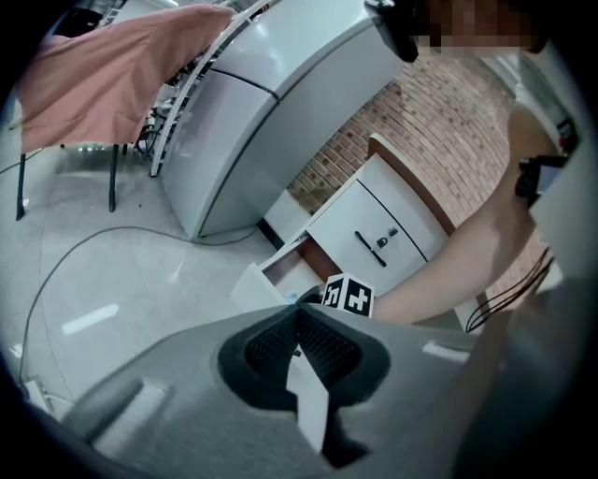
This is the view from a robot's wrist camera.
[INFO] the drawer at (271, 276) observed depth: 42.4cm
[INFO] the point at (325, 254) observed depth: 48.3cm
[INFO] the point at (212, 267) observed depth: 61.5cm
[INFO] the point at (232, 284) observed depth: 63.5cm
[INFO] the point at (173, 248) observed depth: 50.9cm
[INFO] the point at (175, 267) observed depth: 47.3cm
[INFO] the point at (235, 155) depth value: 41.5cm
